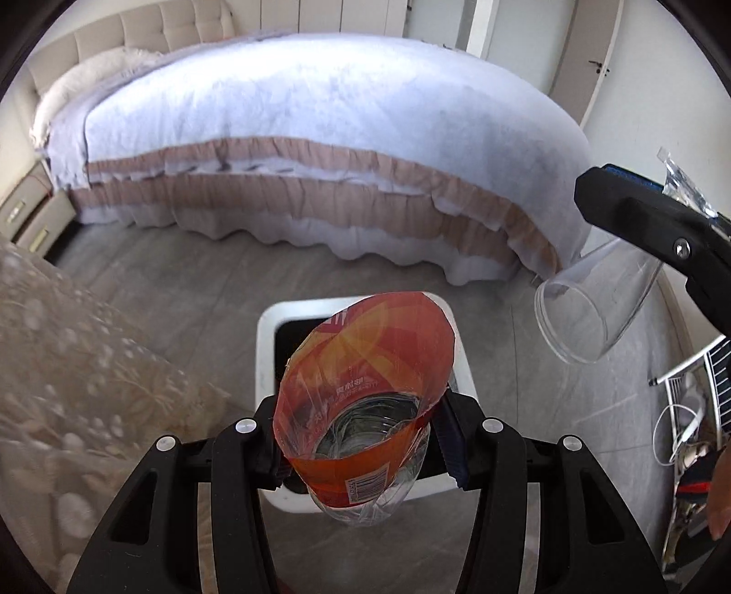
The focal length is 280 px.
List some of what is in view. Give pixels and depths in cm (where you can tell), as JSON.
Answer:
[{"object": "white square trash bin", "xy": [267, 338], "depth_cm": 25.9}, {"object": "orange label", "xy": [361, 402]}]

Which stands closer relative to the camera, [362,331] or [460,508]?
[362,331]

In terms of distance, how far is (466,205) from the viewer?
455 millimetres

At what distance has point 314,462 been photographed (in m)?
0.06

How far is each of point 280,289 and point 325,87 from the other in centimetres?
44.4

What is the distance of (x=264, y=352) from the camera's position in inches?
9.89

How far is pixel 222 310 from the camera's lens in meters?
0.59

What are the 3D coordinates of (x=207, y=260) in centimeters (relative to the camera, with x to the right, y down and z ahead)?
(-43.0, -12.5, 66.7)

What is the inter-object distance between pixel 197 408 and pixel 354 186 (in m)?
0.46

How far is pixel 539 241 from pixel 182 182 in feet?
2.62

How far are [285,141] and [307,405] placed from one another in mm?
490

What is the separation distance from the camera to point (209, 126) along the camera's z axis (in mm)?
412

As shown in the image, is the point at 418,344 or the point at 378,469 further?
the point at 418,344

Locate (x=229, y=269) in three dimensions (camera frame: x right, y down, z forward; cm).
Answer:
(-35.0, -9.5, 65.5)

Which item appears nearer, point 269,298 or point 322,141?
point 322,141

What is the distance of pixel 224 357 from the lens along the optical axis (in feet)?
1.75

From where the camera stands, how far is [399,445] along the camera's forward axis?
0.07 m

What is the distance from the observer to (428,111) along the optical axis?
1.129ft
